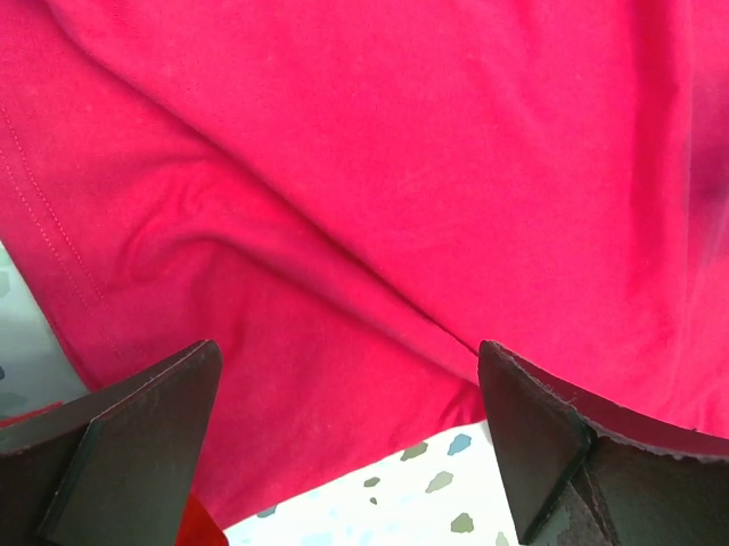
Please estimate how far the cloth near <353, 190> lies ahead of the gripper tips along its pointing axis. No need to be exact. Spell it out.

one hundred nine millimetres

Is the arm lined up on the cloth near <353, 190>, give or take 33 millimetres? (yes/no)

yes

